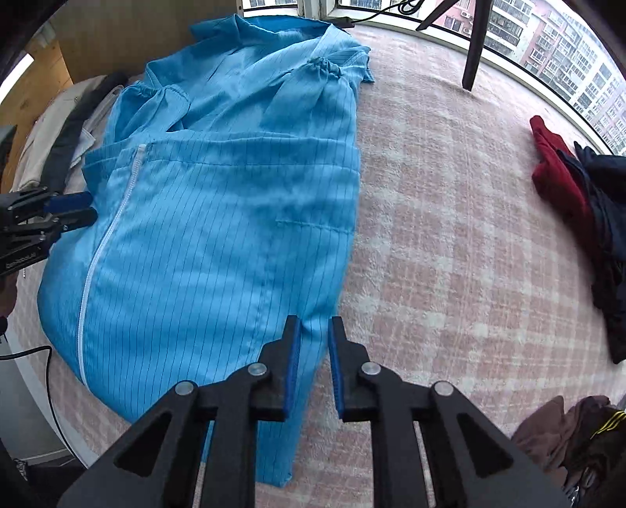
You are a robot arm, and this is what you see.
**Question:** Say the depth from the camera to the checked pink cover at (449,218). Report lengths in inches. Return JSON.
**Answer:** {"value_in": 6.1}

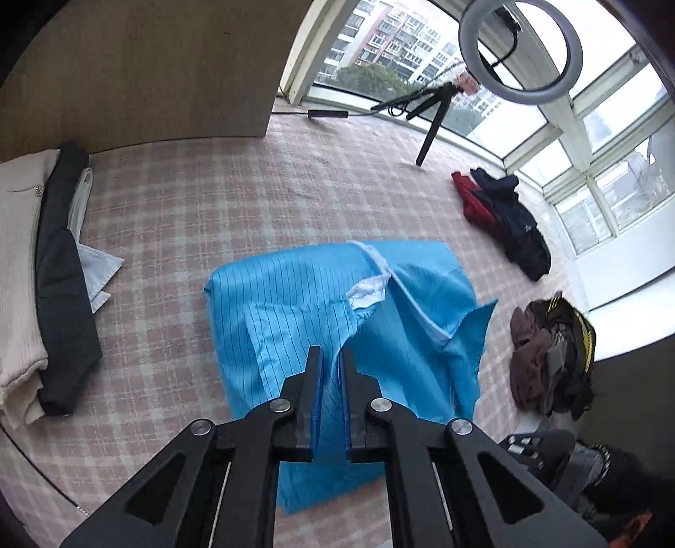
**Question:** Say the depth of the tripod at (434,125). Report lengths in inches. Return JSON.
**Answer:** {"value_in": 15.2}

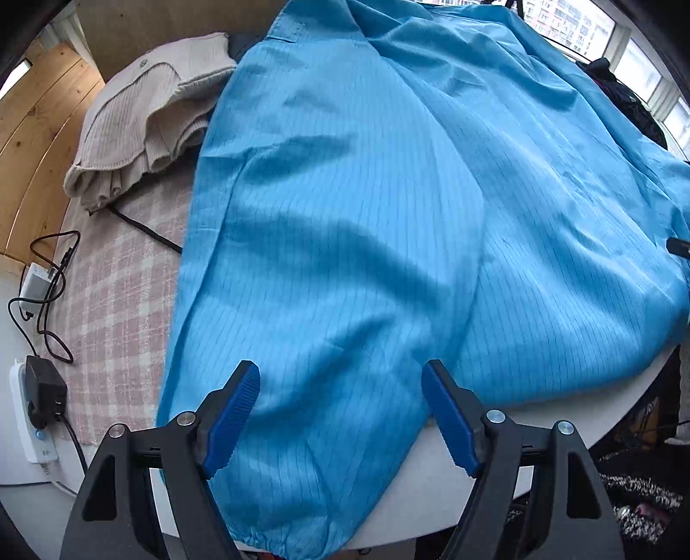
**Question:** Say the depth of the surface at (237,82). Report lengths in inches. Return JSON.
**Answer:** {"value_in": 6.5}

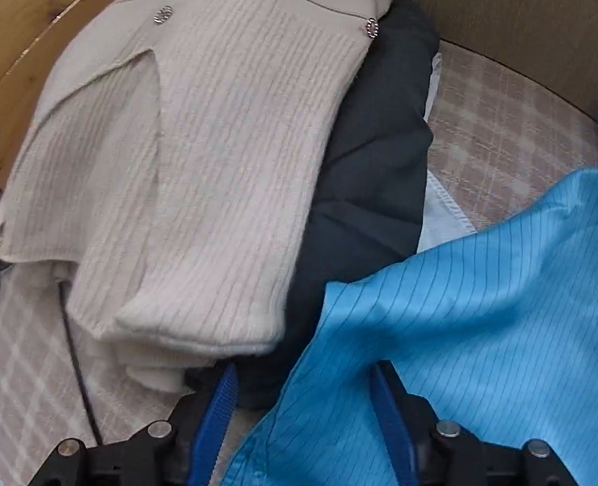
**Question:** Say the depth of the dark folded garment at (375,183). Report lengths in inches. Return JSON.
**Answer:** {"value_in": 4.7}

